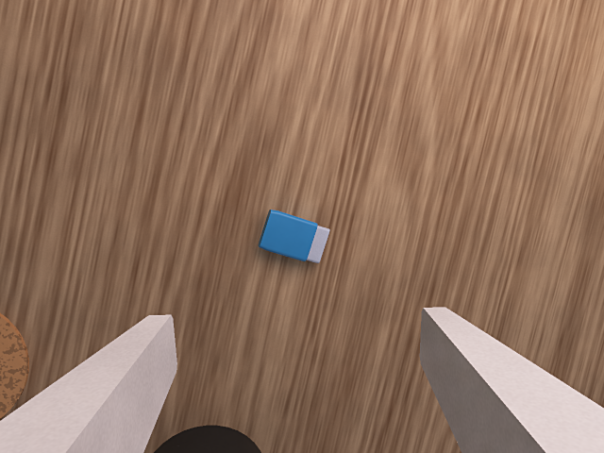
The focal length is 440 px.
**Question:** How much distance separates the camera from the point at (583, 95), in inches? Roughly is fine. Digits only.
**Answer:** 16

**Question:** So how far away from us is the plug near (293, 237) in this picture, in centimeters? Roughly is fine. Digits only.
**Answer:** 34

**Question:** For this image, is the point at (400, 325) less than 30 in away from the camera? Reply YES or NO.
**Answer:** YES

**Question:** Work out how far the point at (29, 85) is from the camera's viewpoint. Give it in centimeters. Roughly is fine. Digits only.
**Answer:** 30

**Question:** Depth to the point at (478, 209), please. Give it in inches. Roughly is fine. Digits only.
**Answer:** 15

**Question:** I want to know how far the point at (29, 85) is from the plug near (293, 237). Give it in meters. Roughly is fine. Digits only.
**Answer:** 0.21

